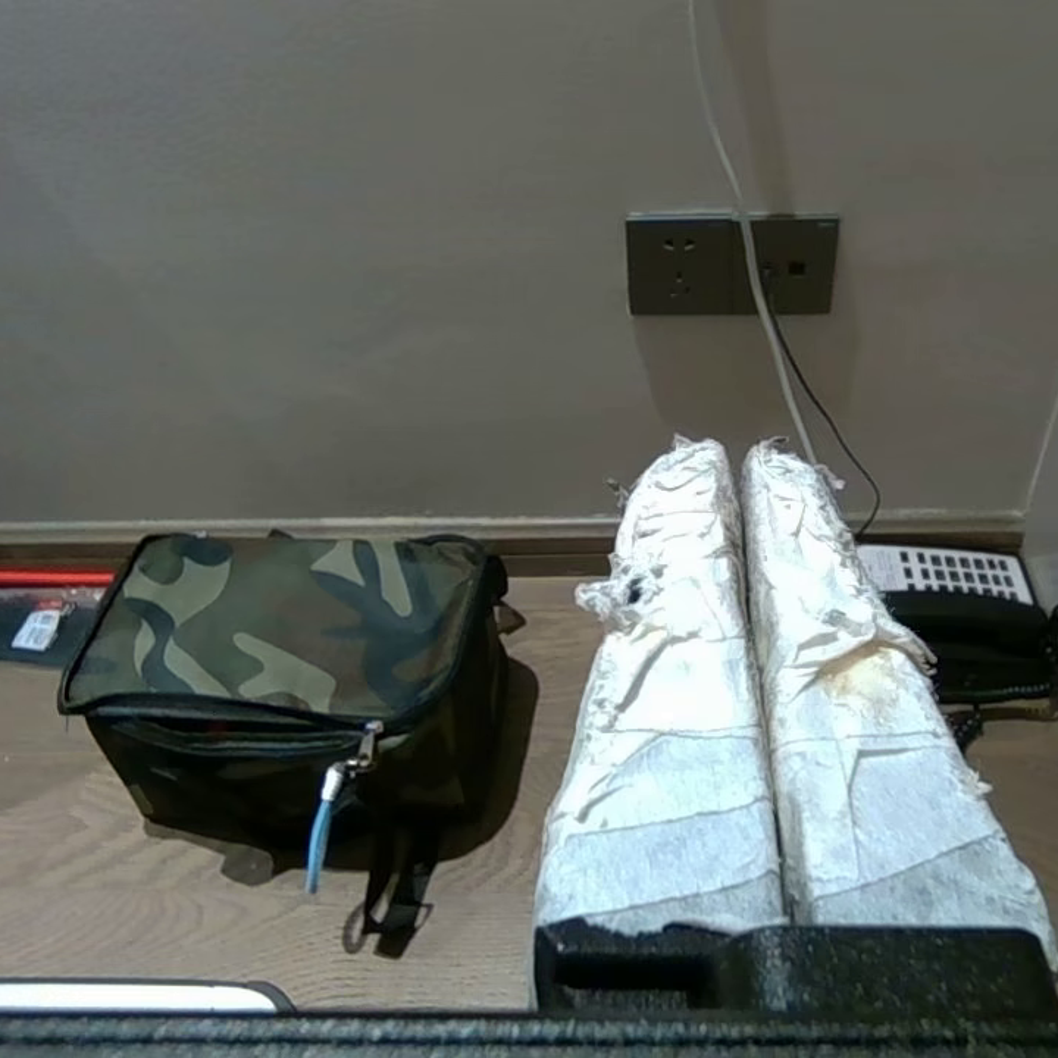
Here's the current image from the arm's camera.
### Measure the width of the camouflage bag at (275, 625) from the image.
Approximately 35.5 cm.

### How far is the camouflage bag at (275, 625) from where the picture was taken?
About 77.1 cm.

